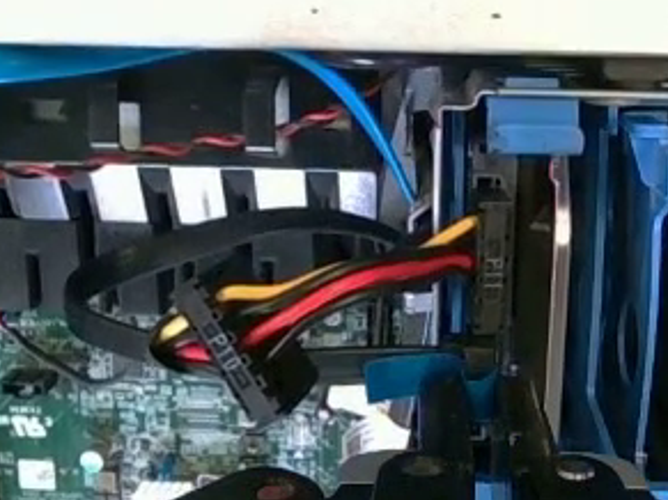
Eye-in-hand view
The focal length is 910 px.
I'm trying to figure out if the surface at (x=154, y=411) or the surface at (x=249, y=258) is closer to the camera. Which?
the surface at (x=249, y=258)

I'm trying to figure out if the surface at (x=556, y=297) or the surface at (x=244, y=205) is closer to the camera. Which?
the surface at (x=556, y=297)

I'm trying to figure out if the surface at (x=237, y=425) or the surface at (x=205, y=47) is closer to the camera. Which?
the surface at (x=205, y=47)

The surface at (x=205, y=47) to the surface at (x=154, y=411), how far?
220 millimetres

